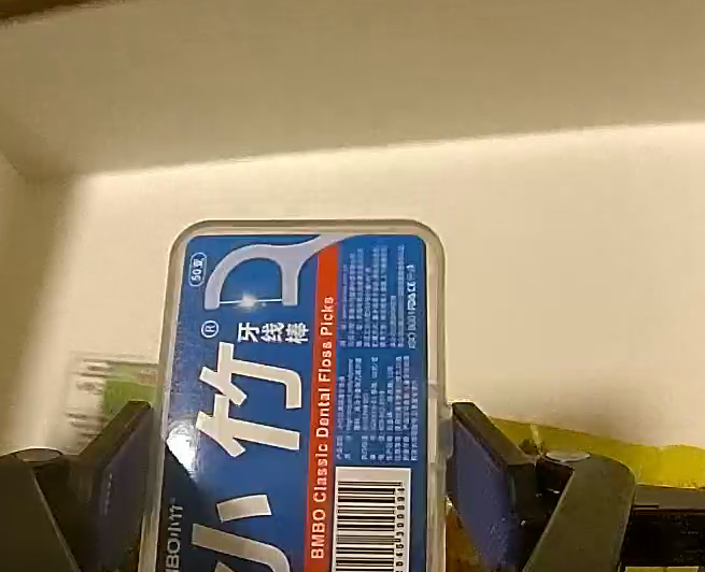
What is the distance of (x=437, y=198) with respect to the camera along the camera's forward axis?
13.09 inches

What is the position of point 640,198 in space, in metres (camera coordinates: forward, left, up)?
(0.313, -0.118, 0.034)

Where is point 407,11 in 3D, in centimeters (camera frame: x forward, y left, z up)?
(27.9, -2.1, 9.9)

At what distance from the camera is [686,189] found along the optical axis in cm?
31.0

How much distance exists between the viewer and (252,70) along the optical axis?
31.1 cm

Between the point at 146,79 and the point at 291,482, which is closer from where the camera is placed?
the point at 291,482

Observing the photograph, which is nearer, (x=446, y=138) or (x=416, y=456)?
(x=416, y=456)

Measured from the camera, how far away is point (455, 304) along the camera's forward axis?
0.31 m

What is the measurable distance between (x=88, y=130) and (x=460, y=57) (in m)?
0.17

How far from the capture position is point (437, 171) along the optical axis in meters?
0.34

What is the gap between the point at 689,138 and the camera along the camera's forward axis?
12.60 inches

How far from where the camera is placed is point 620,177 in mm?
319

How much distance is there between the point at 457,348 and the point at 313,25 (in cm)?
13.2

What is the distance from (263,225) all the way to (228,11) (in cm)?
17.1

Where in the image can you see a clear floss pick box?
(302, 429)

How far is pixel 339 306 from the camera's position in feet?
0.43

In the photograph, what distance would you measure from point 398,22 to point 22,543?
0.819ft

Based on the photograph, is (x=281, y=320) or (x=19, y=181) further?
(x=19, y=181)
